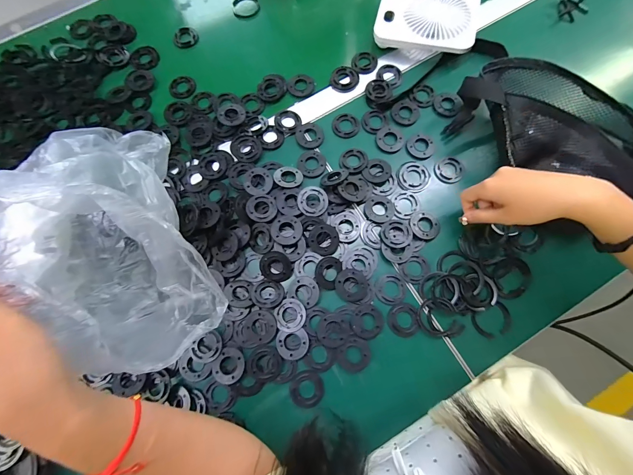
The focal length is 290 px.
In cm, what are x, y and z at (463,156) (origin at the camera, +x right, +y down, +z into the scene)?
(24.5, -13.4, 47.0)

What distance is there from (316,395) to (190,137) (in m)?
0.432

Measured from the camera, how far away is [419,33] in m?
0.467

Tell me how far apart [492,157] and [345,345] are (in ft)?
1.190

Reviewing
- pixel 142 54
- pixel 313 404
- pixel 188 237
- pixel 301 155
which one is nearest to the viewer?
pixel 313 404

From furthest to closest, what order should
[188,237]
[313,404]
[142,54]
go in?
[142,54]
[188,237]
[313,404]

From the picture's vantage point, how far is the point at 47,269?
0.766 ft

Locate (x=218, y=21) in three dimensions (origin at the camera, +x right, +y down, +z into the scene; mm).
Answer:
(-181, -398, 539)

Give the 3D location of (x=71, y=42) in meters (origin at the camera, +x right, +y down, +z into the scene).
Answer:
(-0.439, -0.350, 0.529)

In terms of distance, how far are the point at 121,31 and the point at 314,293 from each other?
0.584 metres

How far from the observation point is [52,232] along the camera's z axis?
0.246 m

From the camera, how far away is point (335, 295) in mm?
411

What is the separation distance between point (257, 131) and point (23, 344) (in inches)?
14.79

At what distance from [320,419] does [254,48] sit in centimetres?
62.0

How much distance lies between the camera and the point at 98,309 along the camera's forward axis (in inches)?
13.34

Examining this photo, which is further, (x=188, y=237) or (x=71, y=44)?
(x=71, y=44)

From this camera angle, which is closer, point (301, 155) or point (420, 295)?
point (420, 295)

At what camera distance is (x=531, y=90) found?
41.5cm

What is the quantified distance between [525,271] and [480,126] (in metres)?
0.235

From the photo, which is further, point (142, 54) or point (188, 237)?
point (142, 54)

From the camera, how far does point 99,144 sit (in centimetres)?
33.8

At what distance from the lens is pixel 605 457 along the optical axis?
204 millimetres

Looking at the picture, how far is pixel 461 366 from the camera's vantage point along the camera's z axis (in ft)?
1.228
